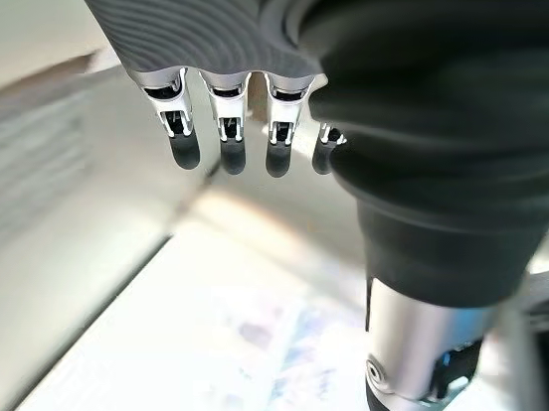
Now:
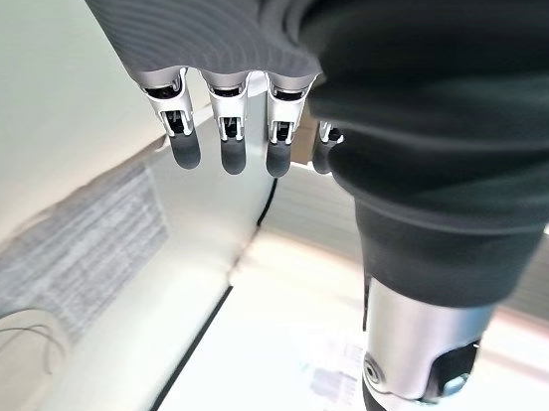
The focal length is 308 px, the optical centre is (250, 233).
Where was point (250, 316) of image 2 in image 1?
[183, 267]
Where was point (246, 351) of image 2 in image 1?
[173, 299]
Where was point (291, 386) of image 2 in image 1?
[211, 335]
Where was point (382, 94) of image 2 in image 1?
on the gripper
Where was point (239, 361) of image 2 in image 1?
[164, 308]
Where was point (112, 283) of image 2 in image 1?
[27, 212]
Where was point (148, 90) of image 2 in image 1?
on the gripper
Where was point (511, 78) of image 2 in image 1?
on the gripper
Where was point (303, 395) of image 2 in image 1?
[221, 344]
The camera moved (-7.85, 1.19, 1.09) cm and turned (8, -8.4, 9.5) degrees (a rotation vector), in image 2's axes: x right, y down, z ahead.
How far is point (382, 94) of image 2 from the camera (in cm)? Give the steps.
Same point in image 1: it moves with the camera, so can't triangulate
Estimated depth ≈ 5.2 cm
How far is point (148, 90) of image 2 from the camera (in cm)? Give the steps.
Same point in image 1: it moves with the camera, so can't triangulate
Estimated depth ≈ 10.8 cm
